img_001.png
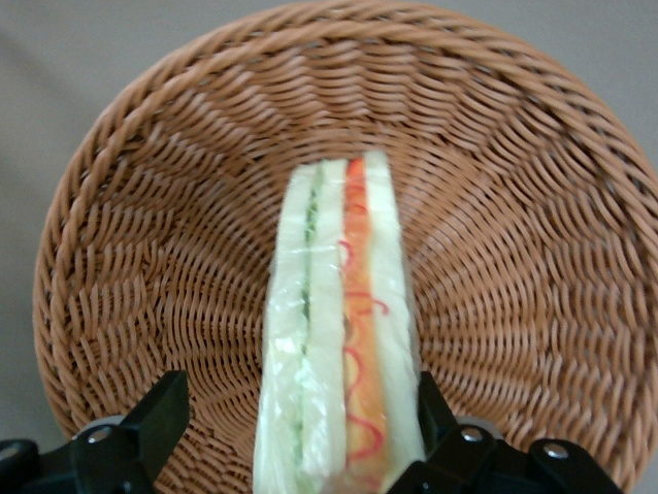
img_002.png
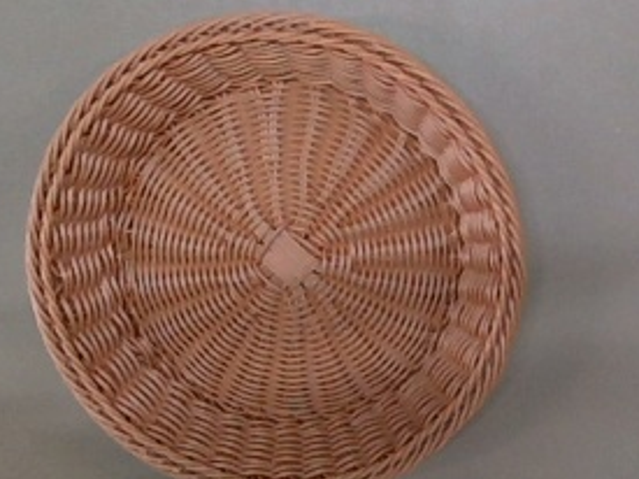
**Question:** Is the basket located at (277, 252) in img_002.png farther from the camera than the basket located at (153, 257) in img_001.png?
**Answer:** yes

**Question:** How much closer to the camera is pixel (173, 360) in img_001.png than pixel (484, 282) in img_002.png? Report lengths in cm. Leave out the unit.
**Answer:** 31.2

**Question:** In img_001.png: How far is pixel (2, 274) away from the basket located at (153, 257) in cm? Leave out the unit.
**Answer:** 10.7

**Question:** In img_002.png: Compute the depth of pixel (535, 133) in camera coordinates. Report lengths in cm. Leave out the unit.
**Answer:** 55.8

